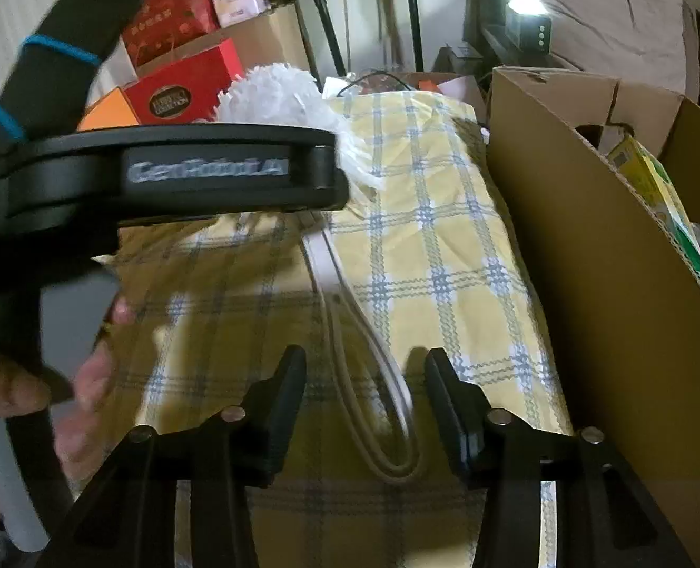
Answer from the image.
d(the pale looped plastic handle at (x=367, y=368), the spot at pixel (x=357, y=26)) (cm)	107.3
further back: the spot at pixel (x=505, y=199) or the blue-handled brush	no blue-handled brush visible
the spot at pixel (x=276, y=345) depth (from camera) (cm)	14.7
